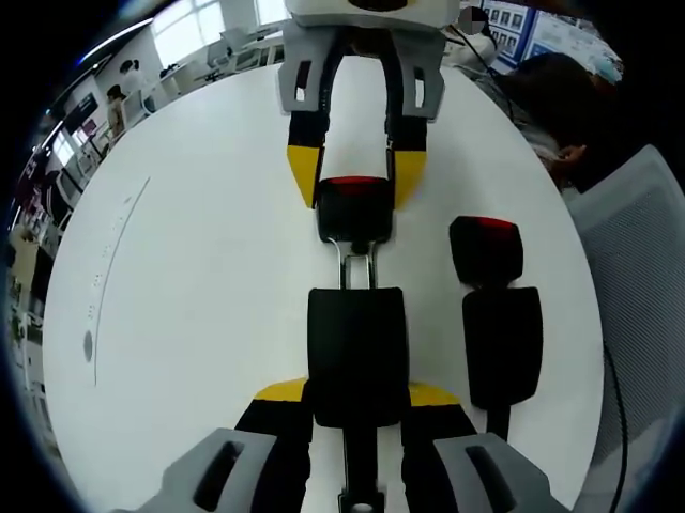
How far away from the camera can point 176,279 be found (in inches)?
5.92

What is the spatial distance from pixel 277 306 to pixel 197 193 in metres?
0.158

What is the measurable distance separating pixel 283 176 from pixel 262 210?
1.55 inches

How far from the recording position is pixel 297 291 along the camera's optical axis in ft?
0.485

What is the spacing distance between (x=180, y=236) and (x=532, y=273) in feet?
1.048

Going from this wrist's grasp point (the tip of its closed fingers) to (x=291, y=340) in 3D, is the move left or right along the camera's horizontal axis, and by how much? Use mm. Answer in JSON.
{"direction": "left", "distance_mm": 43}

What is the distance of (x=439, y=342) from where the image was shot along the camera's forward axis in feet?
0.443

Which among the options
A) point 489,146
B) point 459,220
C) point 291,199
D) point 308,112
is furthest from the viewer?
point 489,146

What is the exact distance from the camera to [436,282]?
0.150 m

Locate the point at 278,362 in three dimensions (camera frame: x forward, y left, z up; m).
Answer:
(0.131, 0.047, -0.056)

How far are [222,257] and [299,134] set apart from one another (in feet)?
0.356

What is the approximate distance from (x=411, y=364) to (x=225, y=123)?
1.215ft

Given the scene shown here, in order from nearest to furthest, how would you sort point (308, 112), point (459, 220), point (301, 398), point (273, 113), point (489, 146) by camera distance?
point (301, 398)
point (308, 112)
point (459, 220)
point (489, 146)
point (273, 113)

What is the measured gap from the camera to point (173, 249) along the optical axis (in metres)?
0.161

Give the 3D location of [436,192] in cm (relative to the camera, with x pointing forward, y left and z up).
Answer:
(17.9, -7.1, 7.0)

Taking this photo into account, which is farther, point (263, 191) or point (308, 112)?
point (263, 191)

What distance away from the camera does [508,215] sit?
0.569ft

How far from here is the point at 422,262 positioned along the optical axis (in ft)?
0.510

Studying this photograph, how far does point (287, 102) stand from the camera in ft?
0.344

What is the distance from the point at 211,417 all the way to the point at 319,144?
200 millimetres

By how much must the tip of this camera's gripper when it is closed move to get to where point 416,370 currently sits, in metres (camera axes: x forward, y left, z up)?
(0.014, -0.036, -0.002)

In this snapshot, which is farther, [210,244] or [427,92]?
[210,244]

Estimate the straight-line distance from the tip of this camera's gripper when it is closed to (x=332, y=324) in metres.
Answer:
0.036

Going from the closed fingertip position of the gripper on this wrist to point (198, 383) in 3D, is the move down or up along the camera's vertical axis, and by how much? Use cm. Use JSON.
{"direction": "down", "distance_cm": 2.0}

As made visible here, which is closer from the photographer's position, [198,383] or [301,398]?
[301,398]

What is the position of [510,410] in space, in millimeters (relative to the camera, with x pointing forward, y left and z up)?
(107, -107, -94)

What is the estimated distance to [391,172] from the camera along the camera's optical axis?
0.142m
